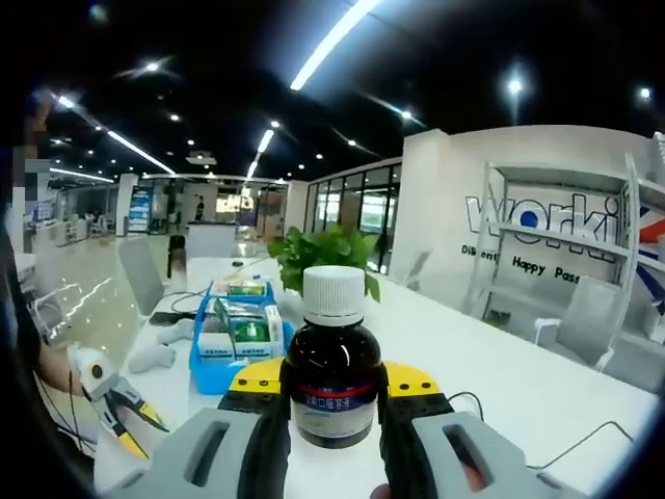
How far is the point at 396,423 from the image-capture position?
0.056 m

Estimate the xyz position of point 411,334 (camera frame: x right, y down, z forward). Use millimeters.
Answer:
(229, 252, 661)

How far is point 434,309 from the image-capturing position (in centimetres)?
90.1

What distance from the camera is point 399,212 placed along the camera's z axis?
315.6cm

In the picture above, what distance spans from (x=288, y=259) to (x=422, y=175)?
270.9cm

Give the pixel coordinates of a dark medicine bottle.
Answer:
(333, 379)

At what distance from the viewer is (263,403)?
6.1 cm

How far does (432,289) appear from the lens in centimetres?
277.9

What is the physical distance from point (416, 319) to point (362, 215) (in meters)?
4.273

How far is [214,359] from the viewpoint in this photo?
0.350 meters

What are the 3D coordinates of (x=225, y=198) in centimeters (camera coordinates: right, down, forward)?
(-335.7, -170.7, 558.4)

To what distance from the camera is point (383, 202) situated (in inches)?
170.15

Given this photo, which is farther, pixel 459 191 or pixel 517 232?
pixel 459 191

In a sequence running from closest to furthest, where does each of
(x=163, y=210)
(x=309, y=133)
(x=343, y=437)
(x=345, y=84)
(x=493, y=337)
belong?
(x=343, y=437) < (x=493, y=337) < (x=345, y=84) < (x=309, y=133) < (x=163, y=210)

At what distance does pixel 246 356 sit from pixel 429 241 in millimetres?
2704

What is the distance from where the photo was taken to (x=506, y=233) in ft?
6.114

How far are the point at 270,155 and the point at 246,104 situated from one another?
2.514m

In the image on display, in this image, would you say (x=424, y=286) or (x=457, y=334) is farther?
(x=424, y=286)
